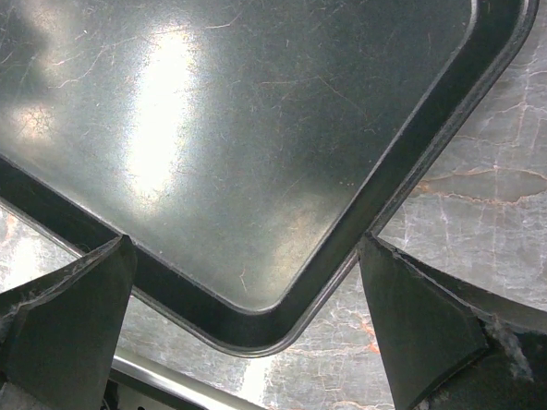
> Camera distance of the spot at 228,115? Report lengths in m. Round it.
About 0.21 m.
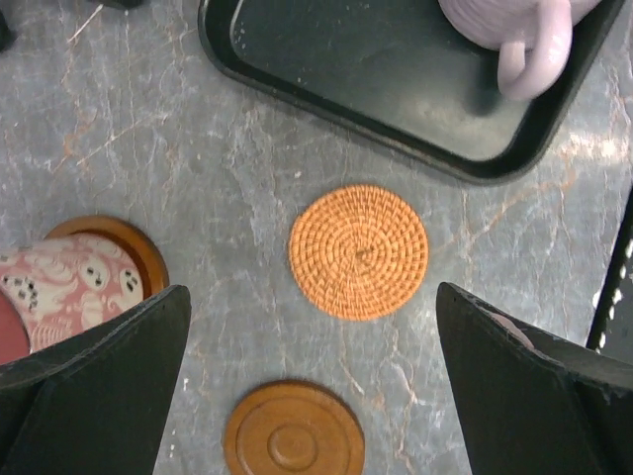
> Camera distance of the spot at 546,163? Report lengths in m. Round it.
About 0.29 m.
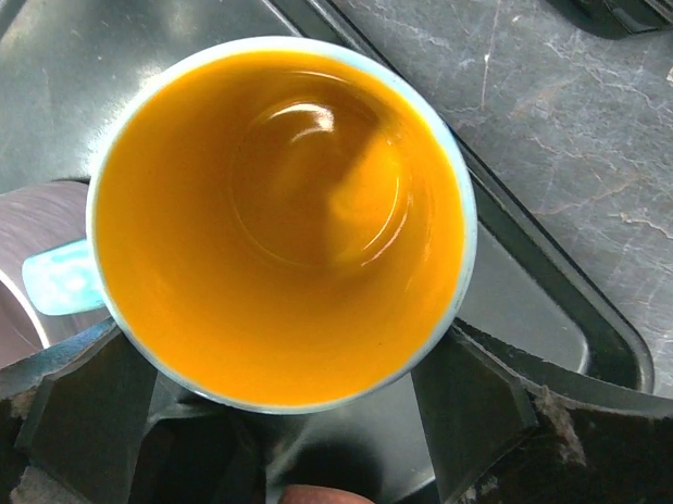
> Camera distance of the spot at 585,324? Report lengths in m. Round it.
About 0.22 m.
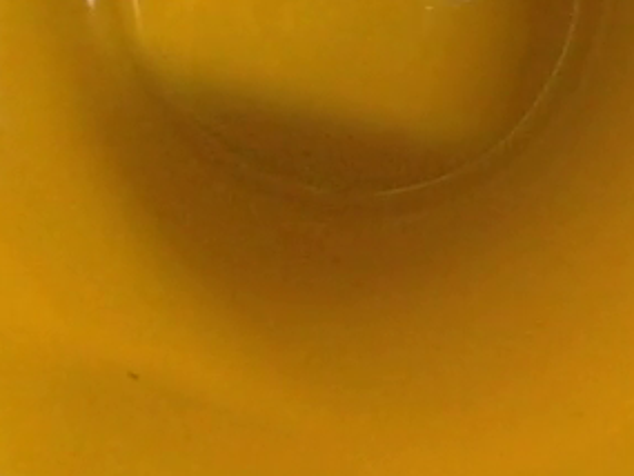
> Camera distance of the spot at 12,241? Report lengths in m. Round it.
About 0.09 m.
